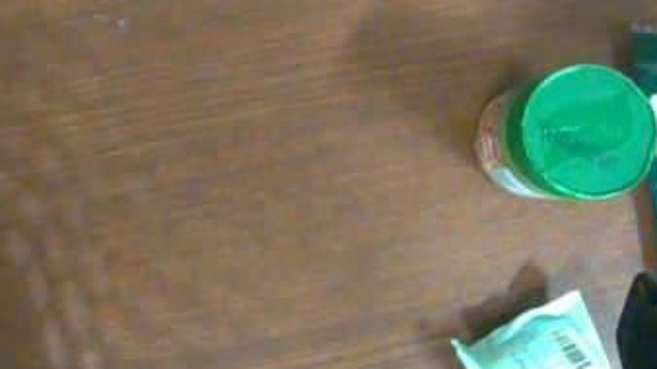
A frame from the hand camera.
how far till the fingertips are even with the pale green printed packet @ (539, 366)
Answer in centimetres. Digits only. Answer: 17.1
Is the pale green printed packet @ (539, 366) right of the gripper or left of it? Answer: right
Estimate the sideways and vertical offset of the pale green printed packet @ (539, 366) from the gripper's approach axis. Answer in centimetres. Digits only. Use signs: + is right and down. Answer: 14.8, 20.4
